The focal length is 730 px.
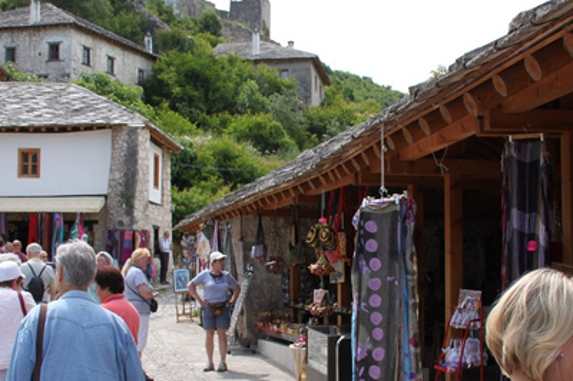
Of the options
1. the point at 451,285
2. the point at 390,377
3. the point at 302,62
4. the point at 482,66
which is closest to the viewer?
the point at 482,66

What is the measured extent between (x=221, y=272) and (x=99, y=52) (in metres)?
35.8

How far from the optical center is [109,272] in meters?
5.67

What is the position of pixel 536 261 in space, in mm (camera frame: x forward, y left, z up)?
(5264, -1831, -520)

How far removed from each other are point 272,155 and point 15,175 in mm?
19983

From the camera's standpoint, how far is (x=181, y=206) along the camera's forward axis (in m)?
32.7

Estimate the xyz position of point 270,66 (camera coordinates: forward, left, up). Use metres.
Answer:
(56.79, 1.23, 9.37)

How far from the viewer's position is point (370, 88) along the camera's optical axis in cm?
7961

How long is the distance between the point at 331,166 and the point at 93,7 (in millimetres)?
49463

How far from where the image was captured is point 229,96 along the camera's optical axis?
4713 cm

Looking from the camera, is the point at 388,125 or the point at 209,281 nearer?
the point at 388,125

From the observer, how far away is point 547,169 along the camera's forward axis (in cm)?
538

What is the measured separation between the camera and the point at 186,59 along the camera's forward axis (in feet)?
154

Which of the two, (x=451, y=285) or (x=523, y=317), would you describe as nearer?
(x=523, y=317)

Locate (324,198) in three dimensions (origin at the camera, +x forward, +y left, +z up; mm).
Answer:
(10039, -524, -117)

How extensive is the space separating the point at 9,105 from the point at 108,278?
21822 mm

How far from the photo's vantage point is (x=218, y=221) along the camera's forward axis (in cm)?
1650

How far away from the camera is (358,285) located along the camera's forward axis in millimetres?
5840

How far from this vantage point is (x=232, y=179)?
36.6 meters

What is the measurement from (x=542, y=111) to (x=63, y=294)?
11.8ft

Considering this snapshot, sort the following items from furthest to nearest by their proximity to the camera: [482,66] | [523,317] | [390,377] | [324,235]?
[324,235]
[390,377]
[482,66]
[523,317]

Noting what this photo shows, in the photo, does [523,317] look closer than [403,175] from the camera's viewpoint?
Yes

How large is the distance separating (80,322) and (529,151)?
11.8ft
